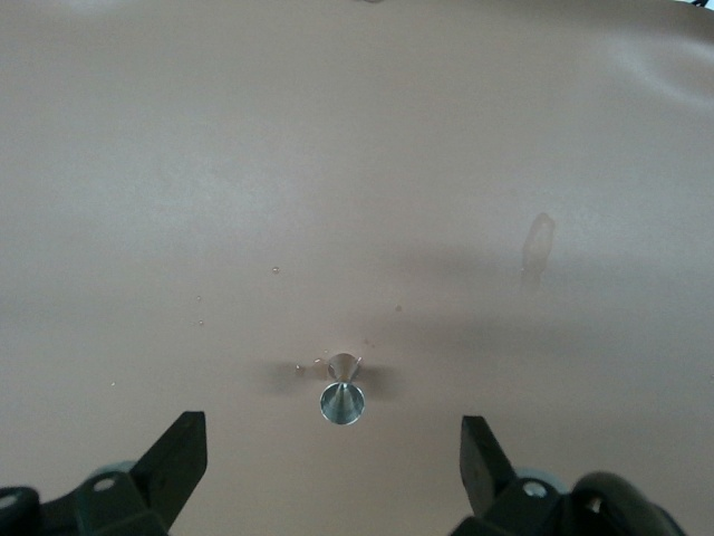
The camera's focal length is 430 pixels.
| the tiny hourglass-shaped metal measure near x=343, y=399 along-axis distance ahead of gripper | 0.302 meters |
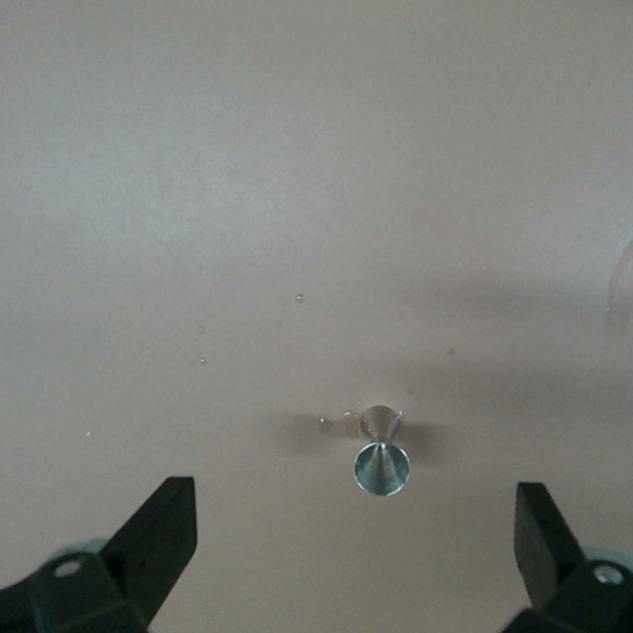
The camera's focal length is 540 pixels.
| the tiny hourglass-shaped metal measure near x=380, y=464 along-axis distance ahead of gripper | 0.302 meters |
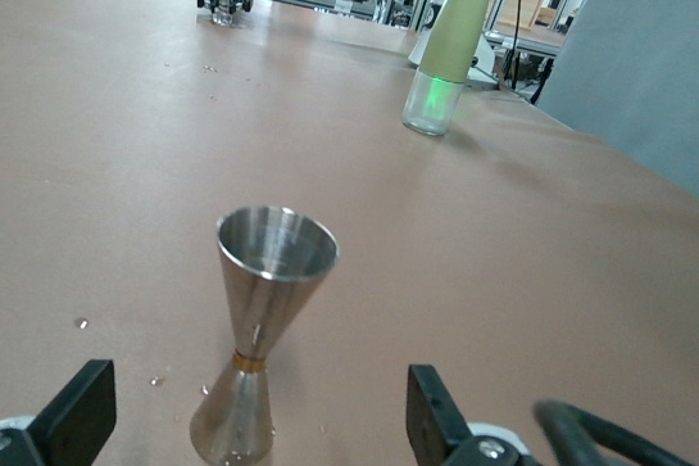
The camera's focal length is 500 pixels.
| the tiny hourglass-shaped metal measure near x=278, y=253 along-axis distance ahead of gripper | 0.045 meters |
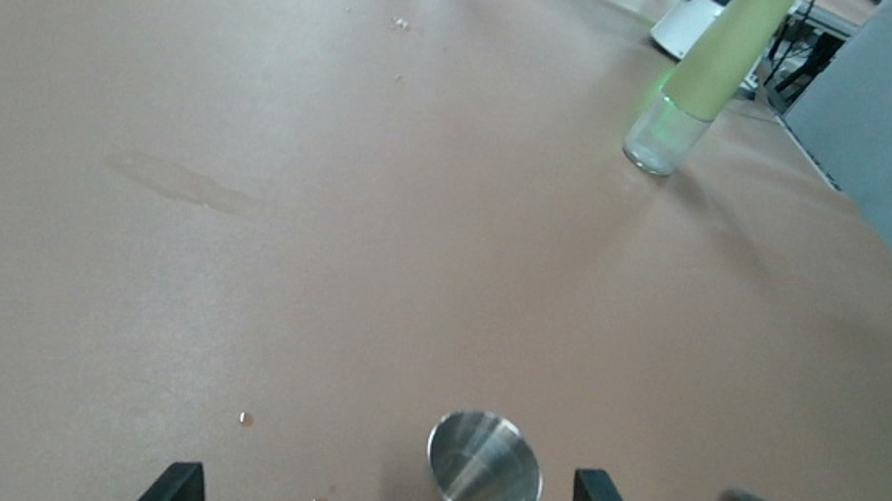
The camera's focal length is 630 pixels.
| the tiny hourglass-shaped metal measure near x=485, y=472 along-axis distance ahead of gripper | 0.088 meters |
